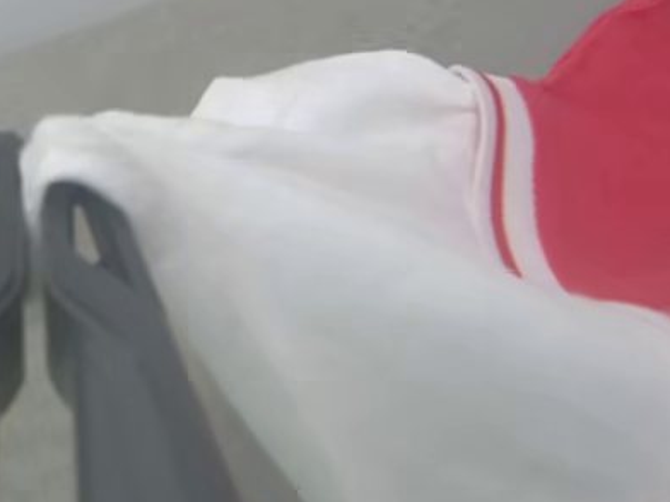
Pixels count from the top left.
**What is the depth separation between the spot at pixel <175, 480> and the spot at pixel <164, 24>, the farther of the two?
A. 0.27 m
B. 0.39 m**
B

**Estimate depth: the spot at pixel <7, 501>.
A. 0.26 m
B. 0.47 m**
A

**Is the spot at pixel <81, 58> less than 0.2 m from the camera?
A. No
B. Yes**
A

